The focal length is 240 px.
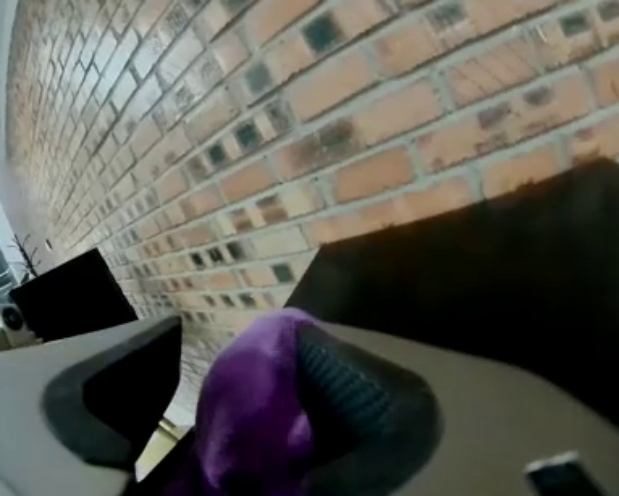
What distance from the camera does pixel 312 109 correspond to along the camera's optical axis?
0.291m

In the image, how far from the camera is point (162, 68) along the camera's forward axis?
0.303 m

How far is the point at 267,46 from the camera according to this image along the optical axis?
0.836ft

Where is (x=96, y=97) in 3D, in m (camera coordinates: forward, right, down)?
(0.380, -0.525, -0.373)

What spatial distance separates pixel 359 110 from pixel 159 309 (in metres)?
0.887

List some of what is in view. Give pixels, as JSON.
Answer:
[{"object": "cloth", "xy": [252, 433]}, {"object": "fridge", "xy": [561, 265]}]

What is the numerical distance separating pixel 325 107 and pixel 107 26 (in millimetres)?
534

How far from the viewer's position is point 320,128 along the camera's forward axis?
0.303 m

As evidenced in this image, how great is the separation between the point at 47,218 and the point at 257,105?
1794mm

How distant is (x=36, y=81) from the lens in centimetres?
41.9

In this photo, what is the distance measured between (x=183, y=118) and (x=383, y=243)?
1.263ft

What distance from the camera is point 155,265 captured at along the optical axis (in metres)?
0.638

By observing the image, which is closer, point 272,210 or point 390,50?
point 390,50

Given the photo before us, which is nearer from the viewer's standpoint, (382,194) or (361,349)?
(361,349)

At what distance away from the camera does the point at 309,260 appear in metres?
0.426

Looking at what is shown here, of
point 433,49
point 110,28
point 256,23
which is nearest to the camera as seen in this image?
point 433,49

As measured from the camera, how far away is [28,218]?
55.56 inches

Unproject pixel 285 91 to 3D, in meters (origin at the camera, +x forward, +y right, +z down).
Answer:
(0.286, -0.023, -0.210)
